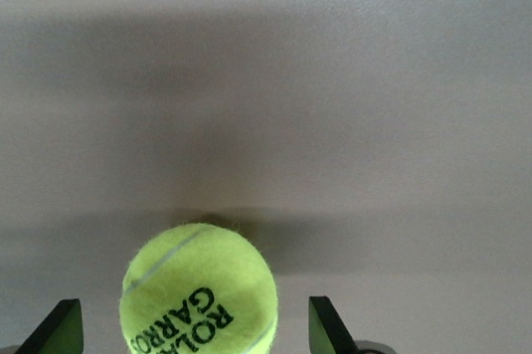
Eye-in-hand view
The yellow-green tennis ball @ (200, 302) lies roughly 0.9 inches from the fingertips.
